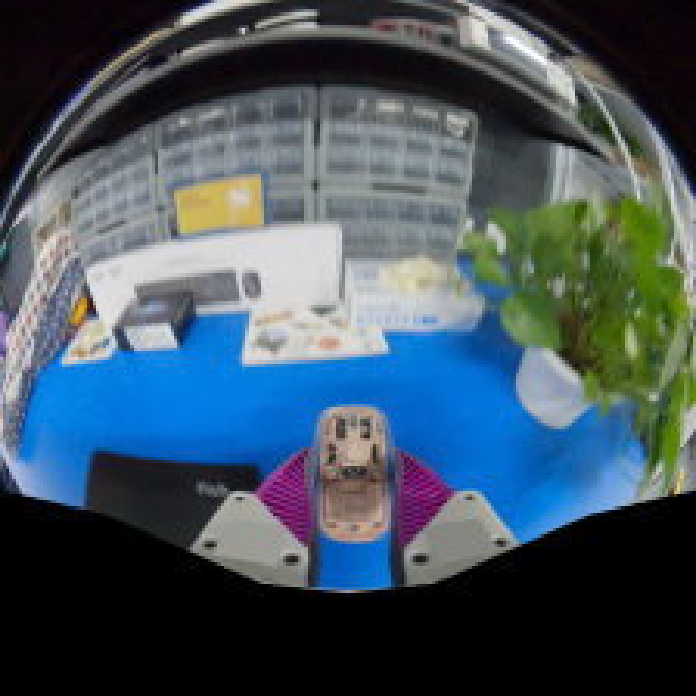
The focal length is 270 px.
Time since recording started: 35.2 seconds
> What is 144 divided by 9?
16
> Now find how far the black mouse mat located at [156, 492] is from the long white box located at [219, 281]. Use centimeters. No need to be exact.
34
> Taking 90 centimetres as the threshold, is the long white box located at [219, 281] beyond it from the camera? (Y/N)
N
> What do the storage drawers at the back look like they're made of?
They look like they're made of clear plastic.
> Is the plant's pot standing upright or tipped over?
Standing upright
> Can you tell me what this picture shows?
A gripper with purple ridged fingers is over a bright blue work surface, with a leafy potted plant, boxes and clear storage drawers around it.
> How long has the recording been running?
It has been running for 35.2 seconds.
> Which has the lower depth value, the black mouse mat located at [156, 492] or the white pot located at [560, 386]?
black mouse mat
